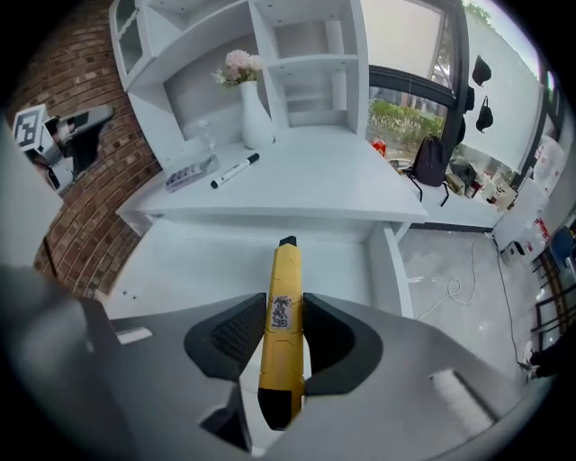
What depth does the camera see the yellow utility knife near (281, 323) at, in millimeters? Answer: 93 mm
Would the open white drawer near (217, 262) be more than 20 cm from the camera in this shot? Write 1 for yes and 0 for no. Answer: 1
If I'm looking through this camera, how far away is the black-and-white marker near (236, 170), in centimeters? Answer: 27 cm
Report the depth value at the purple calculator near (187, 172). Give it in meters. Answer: 0.28 m
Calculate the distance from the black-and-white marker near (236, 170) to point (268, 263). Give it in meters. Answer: 0.21 m
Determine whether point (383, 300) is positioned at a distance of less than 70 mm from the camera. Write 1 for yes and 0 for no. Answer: 0
